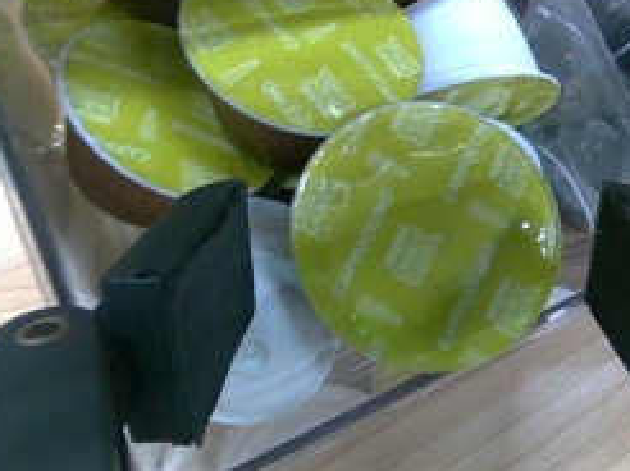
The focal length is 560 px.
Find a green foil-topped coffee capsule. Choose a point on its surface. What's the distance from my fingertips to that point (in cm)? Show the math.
Where the fingertips would meet: pixel (411, 204), depth ≈ 10.8 cm
Green foil-topped coffee capsule: pixel (426, 221), depth ≈ 10.7 cm
Ahead = object depth − fingertip depth = 10.7 − 10.8 = -0.1 cm
Right of the fingertips ≈ 0.3 cm
Down from the fingertips ≈ 0.3 cm
Distance = √(ahead² + right² + down²) = √((-0.1)² + 0.3² + 0.3²) = 0.4 cm
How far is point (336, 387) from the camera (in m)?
0.172
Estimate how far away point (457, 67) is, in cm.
13.1
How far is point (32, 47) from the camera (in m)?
0.147
